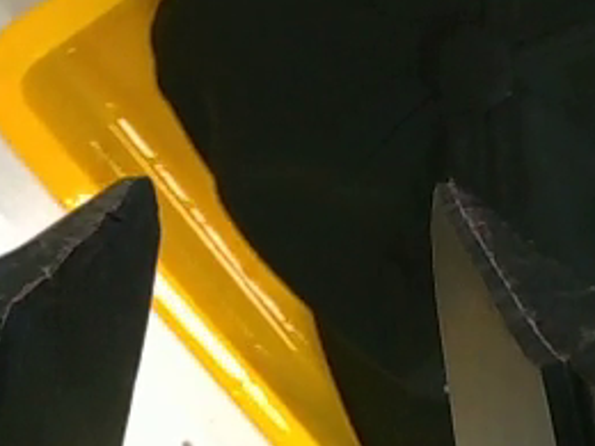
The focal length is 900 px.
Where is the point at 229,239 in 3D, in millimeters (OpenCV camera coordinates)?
(-23, 5, 321)

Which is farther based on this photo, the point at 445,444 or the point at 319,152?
the point at 445,444

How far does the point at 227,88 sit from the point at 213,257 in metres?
0.117

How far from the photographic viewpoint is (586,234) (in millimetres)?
200

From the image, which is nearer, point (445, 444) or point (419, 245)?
point (419, 245)

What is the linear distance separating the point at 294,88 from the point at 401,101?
2.6 centimetres

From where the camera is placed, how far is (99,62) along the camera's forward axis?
11.48 inches

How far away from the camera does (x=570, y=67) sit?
185mm

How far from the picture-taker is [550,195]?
193mm

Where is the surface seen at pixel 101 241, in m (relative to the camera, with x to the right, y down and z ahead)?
(-0.025, 0.002, 0.117)

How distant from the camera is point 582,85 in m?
0.187

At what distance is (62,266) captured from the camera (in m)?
0.106

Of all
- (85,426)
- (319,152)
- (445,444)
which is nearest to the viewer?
(85,426)

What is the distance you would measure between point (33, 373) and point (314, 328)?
0.247 m

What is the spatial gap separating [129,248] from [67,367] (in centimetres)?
3.2

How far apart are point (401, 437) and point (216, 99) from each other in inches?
6.10

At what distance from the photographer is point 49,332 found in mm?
97

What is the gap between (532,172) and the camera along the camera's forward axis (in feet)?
0.623

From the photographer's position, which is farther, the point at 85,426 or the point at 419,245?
the point at 419,245

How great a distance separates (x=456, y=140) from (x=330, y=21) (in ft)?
0.126

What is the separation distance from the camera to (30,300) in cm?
9.6

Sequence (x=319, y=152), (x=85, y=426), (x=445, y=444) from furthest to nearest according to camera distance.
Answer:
(x=445, y=444), (x=319, y=152), (x=85, y=426)

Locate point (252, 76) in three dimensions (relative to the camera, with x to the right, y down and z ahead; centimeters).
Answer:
(-1.0, -3.4, 20.9)
